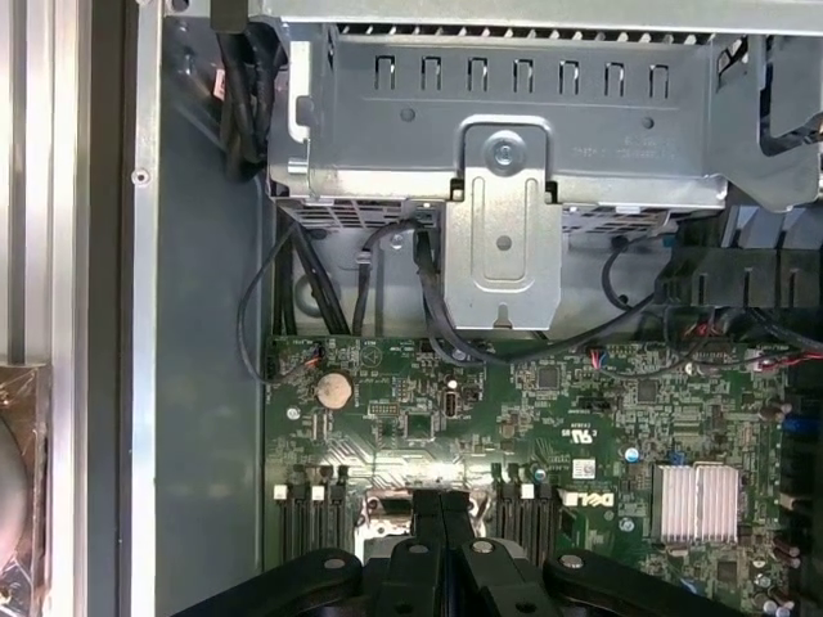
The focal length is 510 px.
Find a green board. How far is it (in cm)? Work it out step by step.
Pixel: (553, 417)
Edges: (264, 449), (776, 492)
Size in pixels = √((776 - 264)² + (492 - 449)²) = 514 px
Physical size ≈ 30.0 cm
Distance = focal length · physical size / size in pixels = 510 · 30.0 / 514 = 29.8 cm
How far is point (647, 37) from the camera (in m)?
0.209
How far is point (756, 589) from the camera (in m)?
0.299
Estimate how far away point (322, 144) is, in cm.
18.2
